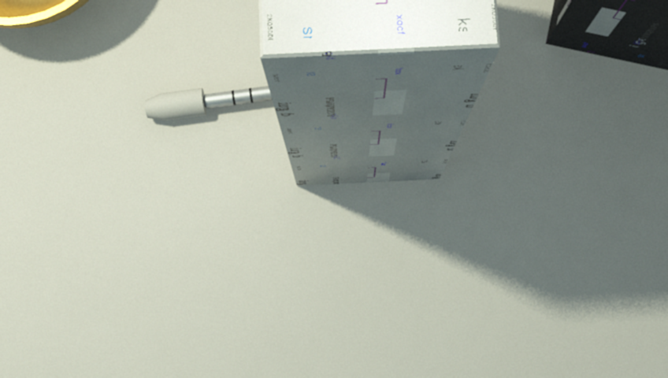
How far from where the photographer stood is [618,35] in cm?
38.5

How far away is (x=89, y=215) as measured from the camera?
15.78 inches

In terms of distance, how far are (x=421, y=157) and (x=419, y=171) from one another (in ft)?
0.085

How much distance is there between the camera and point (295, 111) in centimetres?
28.8

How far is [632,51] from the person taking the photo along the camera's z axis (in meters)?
0.397

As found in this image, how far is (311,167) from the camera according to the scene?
0.367 m

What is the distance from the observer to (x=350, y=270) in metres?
0.394

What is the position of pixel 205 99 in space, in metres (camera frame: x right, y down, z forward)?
(-0.055, -0.038, 0.400)

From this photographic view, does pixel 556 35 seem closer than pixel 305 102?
No

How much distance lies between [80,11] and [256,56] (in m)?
0.082

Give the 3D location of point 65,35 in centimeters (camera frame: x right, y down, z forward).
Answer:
(-11.9, -6.8, 41.7)

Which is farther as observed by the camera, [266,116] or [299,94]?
[266,116]

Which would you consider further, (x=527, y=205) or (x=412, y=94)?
(x=527, y=205)

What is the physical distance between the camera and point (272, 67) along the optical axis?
0.246m

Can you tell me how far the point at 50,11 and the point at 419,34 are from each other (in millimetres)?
204

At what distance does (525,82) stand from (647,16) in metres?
0.064

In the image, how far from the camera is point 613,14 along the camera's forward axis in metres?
0.367
